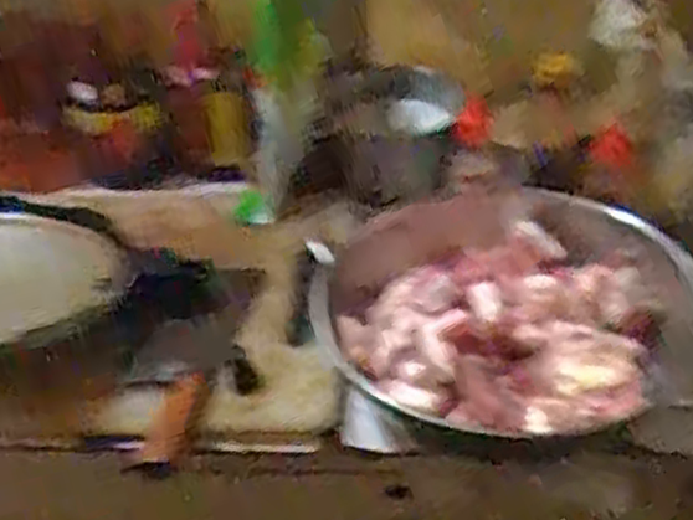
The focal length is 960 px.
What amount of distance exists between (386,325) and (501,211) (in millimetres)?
183

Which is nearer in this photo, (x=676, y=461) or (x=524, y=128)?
(x=676, y=461)

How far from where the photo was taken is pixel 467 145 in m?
1.029

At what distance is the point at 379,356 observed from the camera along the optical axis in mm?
865

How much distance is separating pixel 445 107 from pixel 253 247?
24.6 cm

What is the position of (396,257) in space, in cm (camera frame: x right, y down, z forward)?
(5.1, -0.2, 96.8)

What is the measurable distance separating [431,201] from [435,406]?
8.72 inches

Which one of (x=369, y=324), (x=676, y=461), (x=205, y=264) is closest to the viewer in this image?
(x=676, y=461)

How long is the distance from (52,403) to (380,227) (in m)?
0.346

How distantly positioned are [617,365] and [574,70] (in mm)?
336

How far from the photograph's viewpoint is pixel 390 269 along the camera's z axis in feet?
3.201

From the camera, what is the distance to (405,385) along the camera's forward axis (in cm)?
81.6

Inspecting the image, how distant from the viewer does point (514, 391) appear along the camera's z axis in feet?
2.636

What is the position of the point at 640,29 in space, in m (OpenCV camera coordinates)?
(0.295, -0.232, 0.960)

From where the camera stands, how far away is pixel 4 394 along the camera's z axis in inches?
31.70

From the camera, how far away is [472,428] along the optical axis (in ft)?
2.617

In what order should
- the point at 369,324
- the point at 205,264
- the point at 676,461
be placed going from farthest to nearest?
the point at 205,264 → the point at 369,324 → the point at 676,461

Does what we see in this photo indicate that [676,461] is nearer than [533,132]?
Yes

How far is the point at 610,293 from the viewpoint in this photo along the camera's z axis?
870mm

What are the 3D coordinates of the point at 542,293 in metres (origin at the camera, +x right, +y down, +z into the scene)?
(0.174, 0.030, 0.848)

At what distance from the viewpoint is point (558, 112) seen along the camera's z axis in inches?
39.41

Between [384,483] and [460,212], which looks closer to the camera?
[384,483]
